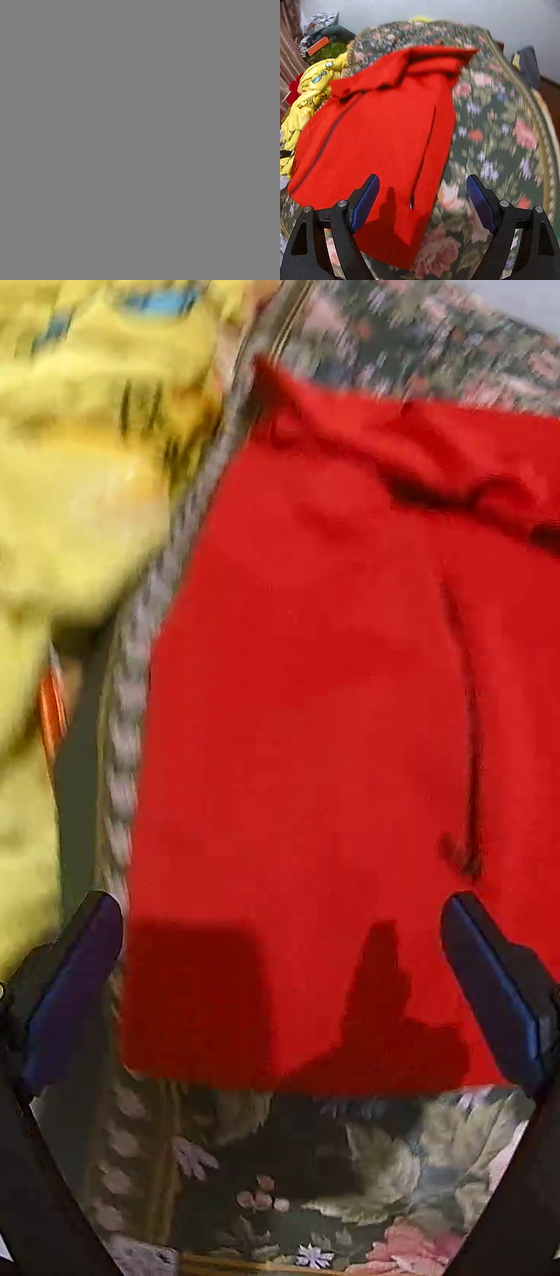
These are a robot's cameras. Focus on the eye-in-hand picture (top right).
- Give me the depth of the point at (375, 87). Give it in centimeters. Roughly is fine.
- 26 centimeters
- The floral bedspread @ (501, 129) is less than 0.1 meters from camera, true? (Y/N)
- N
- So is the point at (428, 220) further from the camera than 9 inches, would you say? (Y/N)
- N
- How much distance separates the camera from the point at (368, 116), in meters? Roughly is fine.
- 0.21 meters
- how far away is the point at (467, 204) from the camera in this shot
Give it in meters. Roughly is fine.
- 0.13 meters
